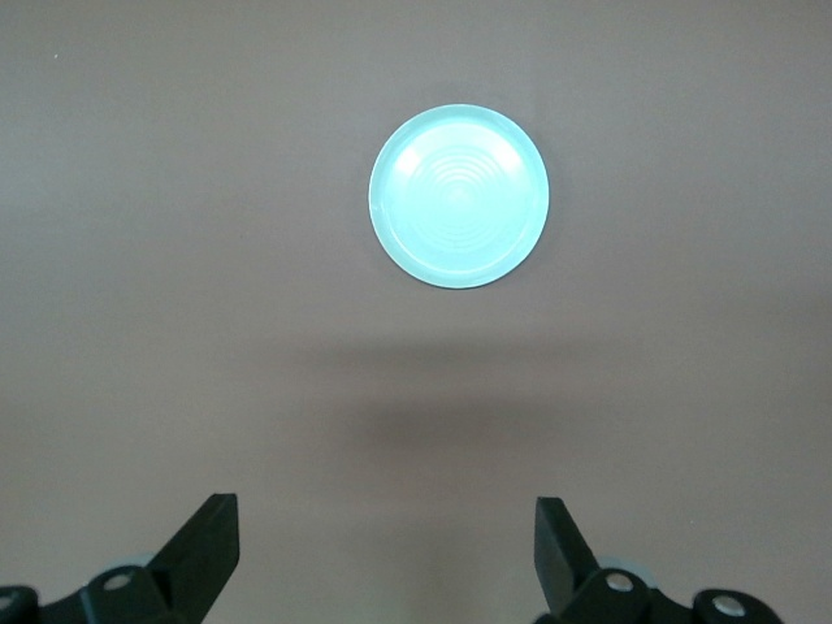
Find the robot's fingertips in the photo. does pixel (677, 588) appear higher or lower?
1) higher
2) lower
2) lower
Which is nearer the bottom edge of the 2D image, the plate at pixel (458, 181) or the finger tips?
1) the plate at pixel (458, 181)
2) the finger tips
2) the finger tips
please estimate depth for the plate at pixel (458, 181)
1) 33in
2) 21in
2) 21in
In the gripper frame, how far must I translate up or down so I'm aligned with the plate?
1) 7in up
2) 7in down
1) 7in up
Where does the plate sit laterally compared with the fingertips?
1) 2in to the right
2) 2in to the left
1) 2in to the right
